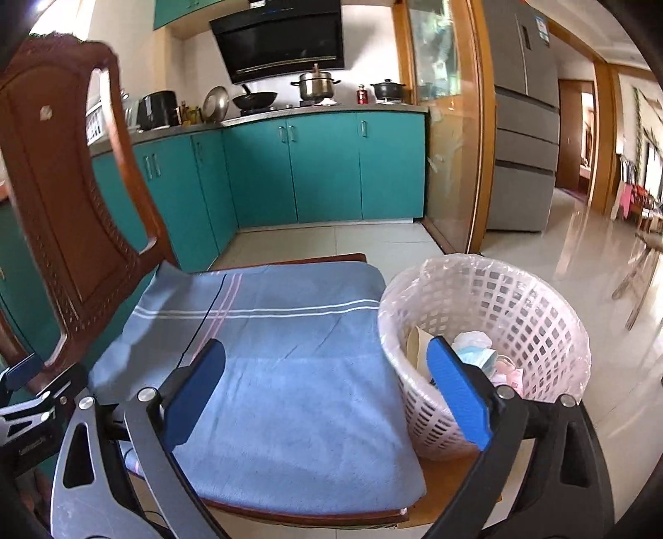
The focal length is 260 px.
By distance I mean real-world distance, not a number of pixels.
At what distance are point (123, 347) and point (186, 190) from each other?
0.923m

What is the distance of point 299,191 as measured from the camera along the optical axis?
1538 millimetres

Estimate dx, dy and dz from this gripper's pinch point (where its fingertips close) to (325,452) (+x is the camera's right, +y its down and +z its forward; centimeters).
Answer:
(-0.3, 12.5, 5.5)

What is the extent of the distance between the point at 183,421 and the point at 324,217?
63.59 inches

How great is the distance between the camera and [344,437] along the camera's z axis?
0.195 meters

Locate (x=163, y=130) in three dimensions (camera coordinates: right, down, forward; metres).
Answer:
(-0.677, -0.571, 0.769)

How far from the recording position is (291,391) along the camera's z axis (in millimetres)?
245

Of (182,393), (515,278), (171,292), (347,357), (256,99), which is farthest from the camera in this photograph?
(256,99)

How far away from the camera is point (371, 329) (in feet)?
1.003

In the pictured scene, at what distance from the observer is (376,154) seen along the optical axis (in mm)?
1403

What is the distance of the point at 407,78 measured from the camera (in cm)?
144.2

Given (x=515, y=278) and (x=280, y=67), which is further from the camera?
(x=280, y=67)

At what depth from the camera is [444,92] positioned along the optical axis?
102.0 cm

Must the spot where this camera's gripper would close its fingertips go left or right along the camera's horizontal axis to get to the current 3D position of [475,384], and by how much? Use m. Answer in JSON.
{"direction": "right", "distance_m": 0.051}

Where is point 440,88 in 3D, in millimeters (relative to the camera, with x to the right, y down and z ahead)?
(626, -1012, 1058)

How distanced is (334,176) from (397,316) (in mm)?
1369

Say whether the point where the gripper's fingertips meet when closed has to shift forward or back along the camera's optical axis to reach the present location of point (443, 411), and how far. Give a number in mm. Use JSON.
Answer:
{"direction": "forward", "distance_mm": 37}

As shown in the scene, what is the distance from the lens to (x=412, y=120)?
1.279 meters

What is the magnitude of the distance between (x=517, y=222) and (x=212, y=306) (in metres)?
1.876

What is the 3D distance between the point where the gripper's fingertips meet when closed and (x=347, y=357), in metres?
0.161

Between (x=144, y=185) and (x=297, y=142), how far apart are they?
116.1 cm

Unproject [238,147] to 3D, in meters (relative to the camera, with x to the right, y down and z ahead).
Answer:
(-0.553, -0.751, 1.374)

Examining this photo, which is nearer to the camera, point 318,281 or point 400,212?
point 318,281

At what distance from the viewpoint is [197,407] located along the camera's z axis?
0.079m

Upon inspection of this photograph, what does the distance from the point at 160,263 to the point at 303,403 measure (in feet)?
1.272

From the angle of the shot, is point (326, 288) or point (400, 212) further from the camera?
point (400, 212)

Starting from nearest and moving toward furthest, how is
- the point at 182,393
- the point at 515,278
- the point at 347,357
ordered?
the point at 182,393, the point at 347,357, the point at 515,278
